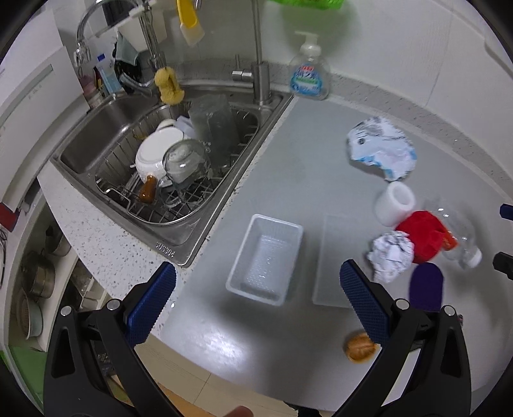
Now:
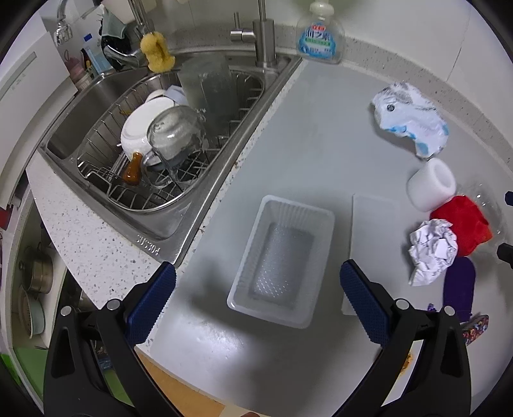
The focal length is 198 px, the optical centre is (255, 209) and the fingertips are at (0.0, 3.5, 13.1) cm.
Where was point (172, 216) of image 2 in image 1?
[184, 228]
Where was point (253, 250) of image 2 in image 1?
[244, 254]
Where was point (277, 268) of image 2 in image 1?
[262, 268]
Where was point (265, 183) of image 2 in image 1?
[257, 205]
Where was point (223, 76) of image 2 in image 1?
[225, 115]
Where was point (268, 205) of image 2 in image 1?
[256, 221]
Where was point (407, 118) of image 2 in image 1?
[376, 149]
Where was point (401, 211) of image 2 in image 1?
[364, 225]
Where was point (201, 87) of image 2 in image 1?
[208, 123]
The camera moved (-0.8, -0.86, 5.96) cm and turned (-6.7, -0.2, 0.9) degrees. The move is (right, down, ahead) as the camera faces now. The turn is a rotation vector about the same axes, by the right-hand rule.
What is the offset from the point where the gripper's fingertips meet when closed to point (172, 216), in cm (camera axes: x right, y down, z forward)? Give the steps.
In image 1: (184, 228)
Lens distortion: too large to triangulate
Depth ~ 17.9 cm
Right of the camera ~ -8.0 cm
Down from the camera ~ 0.7 cm
From the fingertips = (right, down, depth) - fingertips = (-8.0, 0.7, 17.9) - (0.0, 3.5, 13.1) = (-8.0, -2.8, 4.8) cm
Would the fingertips close on that exact spot? no
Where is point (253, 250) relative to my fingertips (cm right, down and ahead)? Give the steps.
In image 1: (244, 254)
Lens distortion: too large to triangulate
Depth ~ 14.3 cm
Right of the camera = (x - centre x) * depth / focal length = (253 - 255) * 14.3 / 198 = -0.1 cm
Down from the camera = (y - centre y) * depth / focal length = (250 - 209) * 14.3 / 198 = 3.0 cm
From the fingertips = (right, down, depth) - fingertips = (-0.1, 3.0, 14.3) - (0.0, 3.5, 13.1) = (-0.1, -0.5, 1.2) cm
Would the fingertips close on that exact spot? maybe
